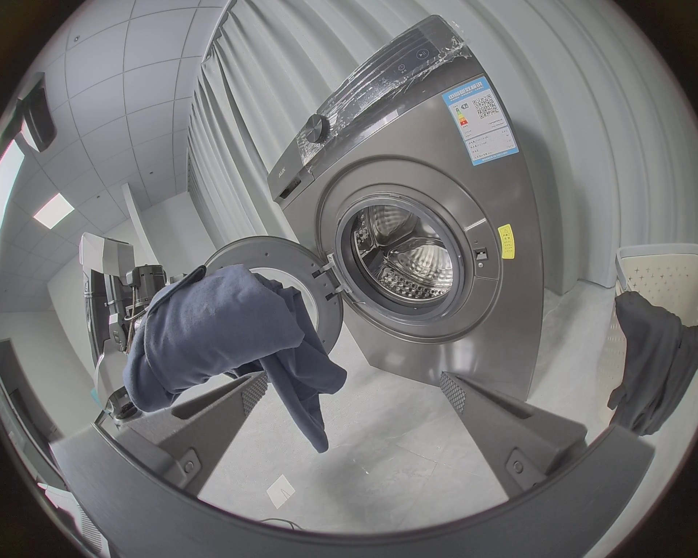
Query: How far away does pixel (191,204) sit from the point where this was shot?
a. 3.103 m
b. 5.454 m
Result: a. 3.103 m
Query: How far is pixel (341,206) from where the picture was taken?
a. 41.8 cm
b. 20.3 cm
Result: a. 41.8 cm
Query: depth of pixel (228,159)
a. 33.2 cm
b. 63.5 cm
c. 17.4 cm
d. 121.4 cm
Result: d. 121.4 cm
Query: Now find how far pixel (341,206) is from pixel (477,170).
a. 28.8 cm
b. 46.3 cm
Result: a. 28.8 cm
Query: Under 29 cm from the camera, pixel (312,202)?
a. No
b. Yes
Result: a. No
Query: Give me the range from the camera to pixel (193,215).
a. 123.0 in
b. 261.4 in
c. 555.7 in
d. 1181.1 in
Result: a. 123.0 in
